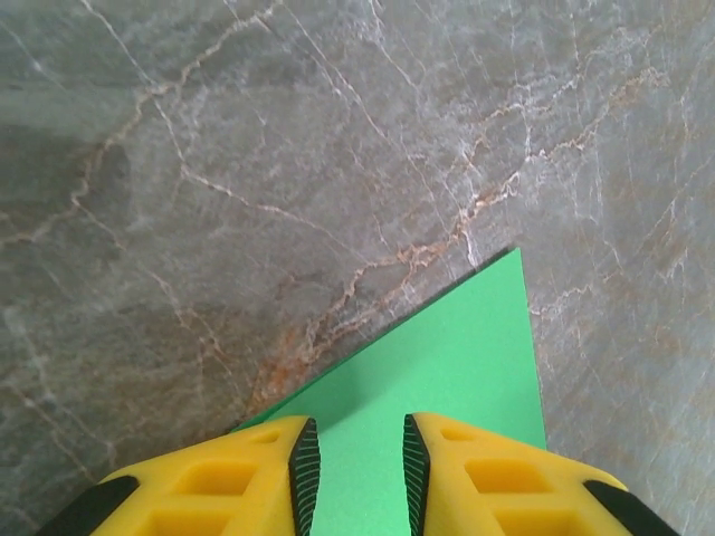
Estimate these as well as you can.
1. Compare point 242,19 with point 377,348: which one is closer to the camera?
Point 242,19 is nearer the lens.
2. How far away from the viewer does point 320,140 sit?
Roughly 0.087 m from the viewpoint.
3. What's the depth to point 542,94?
Approximately 0.128 m.
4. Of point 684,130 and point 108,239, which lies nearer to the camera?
Point 108,239 is closer.
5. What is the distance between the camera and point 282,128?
I'd say 0.082 m.
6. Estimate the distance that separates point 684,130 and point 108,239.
Straight line: 0.229 m.
